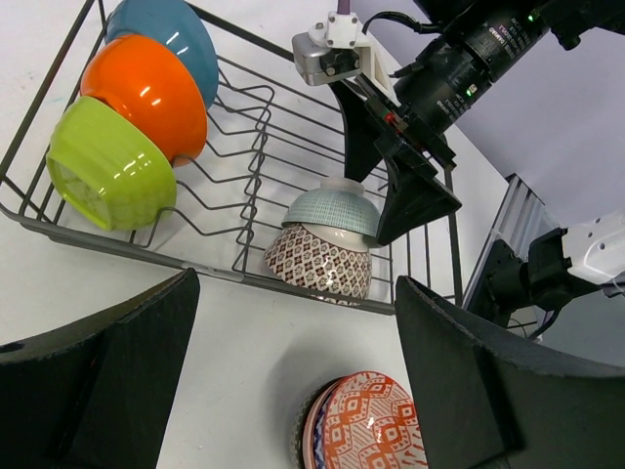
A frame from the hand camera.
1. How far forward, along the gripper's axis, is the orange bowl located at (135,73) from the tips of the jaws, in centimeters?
about 19.8 centimeters
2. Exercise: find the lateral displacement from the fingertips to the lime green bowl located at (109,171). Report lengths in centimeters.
left by 13.7 centimeters
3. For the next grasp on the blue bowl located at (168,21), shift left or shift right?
left
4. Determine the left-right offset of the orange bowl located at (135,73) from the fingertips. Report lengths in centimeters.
left by 13.1 centimeters
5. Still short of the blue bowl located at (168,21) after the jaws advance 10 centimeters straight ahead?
yes
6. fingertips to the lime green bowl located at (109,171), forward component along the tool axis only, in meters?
about 0.121 meters
